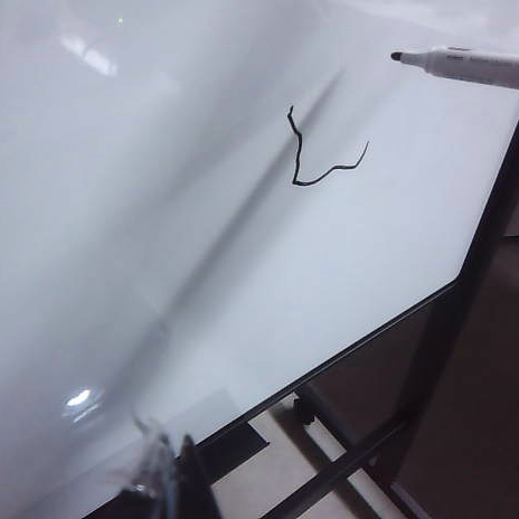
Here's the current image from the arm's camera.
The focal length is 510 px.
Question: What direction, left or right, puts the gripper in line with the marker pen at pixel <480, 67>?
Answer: Right

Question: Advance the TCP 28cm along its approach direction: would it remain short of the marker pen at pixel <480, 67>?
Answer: No

